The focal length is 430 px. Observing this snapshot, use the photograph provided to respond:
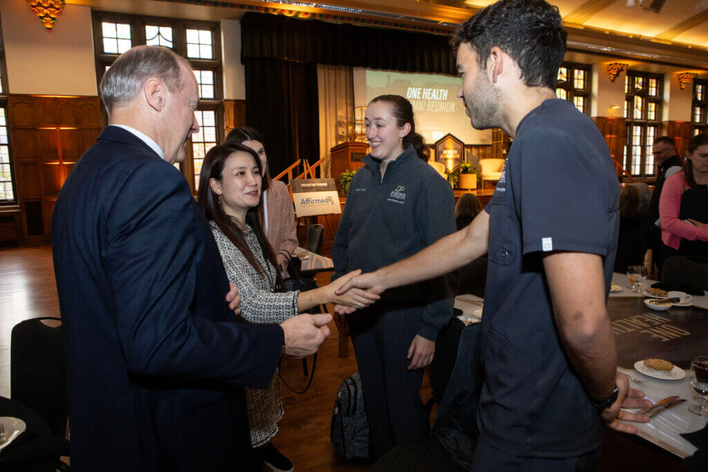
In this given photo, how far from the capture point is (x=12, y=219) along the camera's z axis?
9.44 metres

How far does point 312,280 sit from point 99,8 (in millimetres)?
10881

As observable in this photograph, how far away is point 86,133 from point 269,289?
10097 mm

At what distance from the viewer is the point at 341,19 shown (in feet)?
35.4

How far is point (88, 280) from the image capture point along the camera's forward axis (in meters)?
0.95

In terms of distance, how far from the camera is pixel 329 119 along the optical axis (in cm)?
1166

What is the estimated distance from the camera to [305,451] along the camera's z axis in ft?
7.95

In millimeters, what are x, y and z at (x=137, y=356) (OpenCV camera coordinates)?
(-459, 257, 909)

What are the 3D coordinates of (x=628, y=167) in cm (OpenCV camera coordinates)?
(1041, -259, 1622)

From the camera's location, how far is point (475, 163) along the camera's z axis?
1309cm

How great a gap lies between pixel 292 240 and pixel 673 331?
2445 mm

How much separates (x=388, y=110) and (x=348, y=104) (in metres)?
10.2

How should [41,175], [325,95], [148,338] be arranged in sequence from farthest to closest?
[325,95], [41,175], [148,338]

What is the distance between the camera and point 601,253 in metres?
0.81

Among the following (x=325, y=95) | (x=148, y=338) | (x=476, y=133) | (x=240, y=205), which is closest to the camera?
(x=148, y=338)

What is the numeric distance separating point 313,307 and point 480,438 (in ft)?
3.19

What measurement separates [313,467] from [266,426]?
1.83 ft

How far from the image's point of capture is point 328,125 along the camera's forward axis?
11.6 meters

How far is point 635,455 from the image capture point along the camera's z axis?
1.55m

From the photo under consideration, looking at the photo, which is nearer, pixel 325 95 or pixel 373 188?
pixel 373 188

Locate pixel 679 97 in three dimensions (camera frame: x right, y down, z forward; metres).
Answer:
(12.75, -5.45, 16.78)

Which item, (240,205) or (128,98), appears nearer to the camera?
(128,98)

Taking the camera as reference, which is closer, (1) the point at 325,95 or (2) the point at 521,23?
(2) the point at 521,23
